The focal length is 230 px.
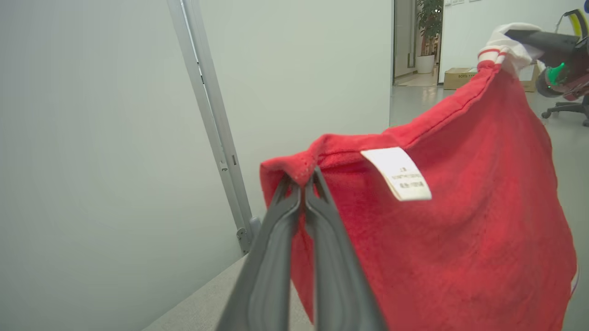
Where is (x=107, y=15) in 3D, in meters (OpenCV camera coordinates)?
(-0.306, -0.236, 0.353)

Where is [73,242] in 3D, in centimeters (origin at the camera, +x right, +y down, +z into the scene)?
(-41.3, 15.7, 40.2)

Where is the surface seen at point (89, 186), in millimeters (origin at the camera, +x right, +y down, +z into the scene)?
(-376, 51, 401)

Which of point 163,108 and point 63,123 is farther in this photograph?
point 163,108

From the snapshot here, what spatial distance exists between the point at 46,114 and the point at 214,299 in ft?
1.366

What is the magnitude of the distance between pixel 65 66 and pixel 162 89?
145mm

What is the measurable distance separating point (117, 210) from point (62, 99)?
22.1cm

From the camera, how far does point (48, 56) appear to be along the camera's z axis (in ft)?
1.044

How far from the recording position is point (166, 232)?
0.509 metres

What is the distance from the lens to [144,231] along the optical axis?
47.8cm

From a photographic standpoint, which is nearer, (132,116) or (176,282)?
(132,116)

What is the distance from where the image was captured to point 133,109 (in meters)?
0.417

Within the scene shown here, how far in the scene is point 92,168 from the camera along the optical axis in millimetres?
399

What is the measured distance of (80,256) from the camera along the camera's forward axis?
0.412 metres

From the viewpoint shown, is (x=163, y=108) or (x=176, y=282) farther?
(x=176, y=282)

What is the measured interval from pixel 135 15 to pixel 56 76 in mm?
159

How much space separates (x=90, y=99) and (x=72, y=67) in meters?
0.054

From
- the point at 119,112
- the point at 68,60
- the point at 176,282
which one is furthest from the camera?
the point at 176,282

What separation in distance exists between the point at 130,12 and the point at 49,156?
280 mm

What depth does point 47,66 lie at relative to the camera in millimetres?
320

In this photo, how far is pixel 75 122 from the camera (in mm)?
369

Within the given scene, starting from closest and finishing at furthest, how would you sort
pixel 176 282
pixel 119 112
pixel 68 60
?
pixel 68 60 < pixel 119 112 < pixel 176 282

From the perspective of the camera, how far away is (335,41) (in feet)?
2.356
